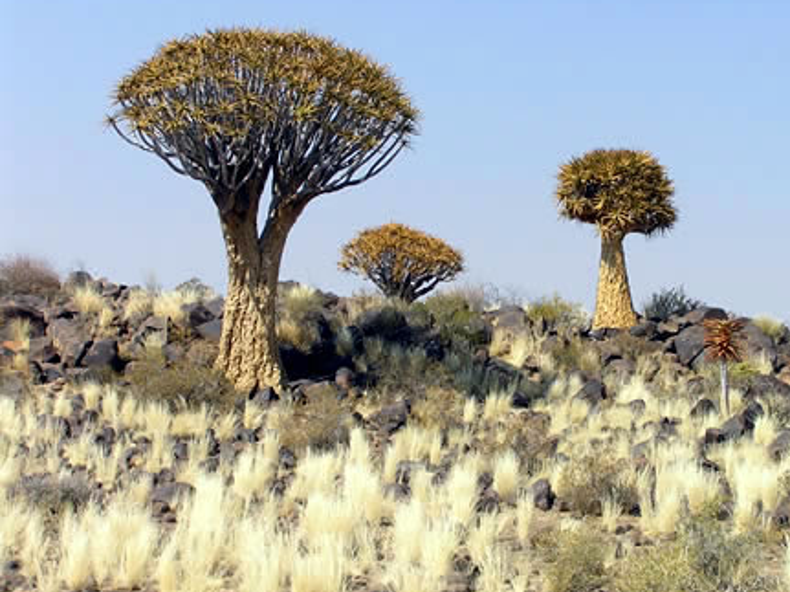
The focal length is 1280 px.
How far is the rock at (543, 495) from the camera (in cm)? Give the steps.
Edges: (544, 478), (544, 511)
Real size ≈ 32.7 cm
Apparent size = 511 − 478 = 33 px
Depth = focal length × real size / apparent size = 1280 × 32.7 / 33 = 1268.4 cm
